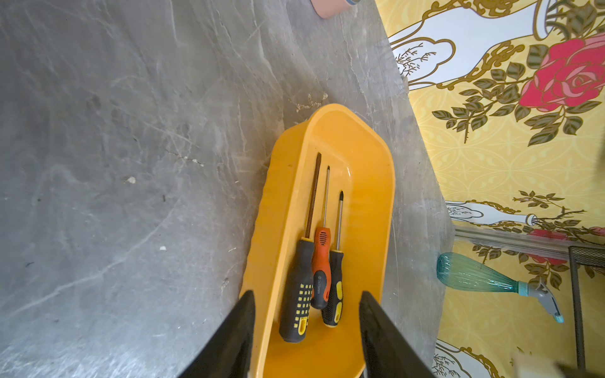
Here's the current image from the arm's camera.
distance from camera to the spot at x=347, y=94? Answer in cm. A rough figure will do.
31 centimetres from the camera.
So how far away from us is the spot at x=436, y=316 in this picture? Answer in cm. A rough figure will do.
About 63 centimetres.
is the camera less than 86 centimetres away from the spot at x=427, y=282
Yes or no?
yes
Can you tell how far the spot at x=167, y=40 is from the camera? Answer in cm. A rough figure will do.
The camera is 16 centimetres from the spot at x=167, y=40.
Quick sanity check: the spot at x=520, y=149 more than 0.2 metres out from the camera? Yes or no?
yes
